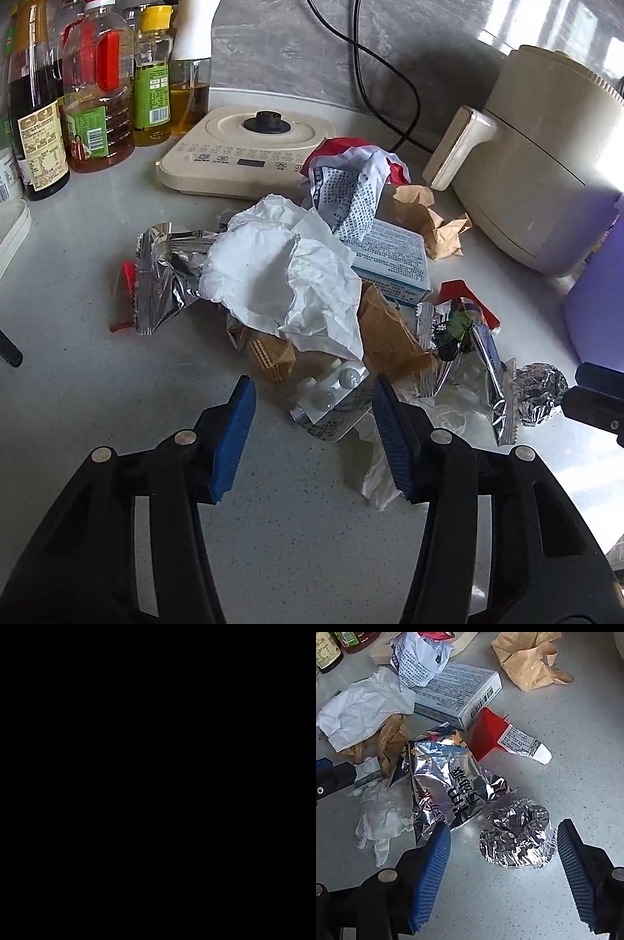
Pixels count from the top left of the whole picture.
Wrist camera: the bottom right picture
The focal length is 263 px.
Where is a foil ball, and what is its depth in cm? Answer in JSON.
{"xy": [517, 839], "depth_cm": 13.7}
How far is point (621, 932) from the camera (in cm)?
4.6
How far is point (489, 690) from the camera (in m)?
0.244
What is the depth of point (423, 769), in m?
0.170
